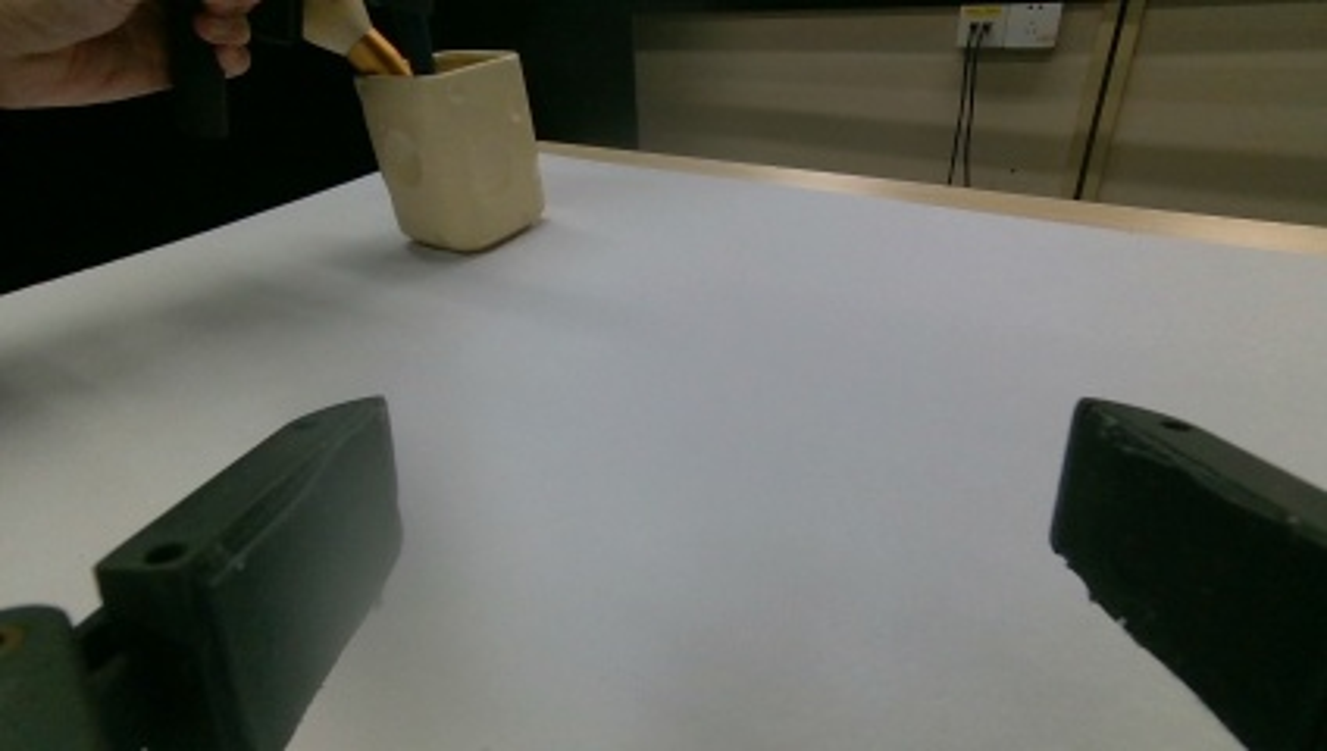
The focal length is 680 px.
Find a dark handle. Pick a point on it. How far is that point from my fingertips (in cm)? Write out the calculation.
Where the fingertips would meet: at (715, 414), depth ≈ 11.2 cm
Dark handle: at (195, 70), depth ≈ 34.6 cm
Forward = object depth - fingertip depth = 34.6 - 11.2 = 23.4 cm
Right of the fingertips ≈ -24.8 cm
Down from the fingertips ≈ -16.3 cm
Straight-line distance = sqrt(forward^2 + right^2 + down^2) = sqrt(23.4^2 + (-24.8)^2 + (-16.3)^2) = 37.8 cm
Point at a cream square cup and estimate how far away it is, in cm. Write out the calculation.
Location: (449, 117)
Edges: (382, 172), (534, 132)
Apparent size = sqrt((534 - 382)^2 + (172 - 132)^2) = 157 px
Real size ≈ 9.8 cm
Depth = focal length * real size / apparent size = 680 * 9.8 / 157 = 42.4 cm
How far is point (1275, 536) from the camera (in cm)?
6.2
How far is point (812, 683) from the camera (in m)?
0.17
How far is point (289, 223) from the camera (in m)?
0.53
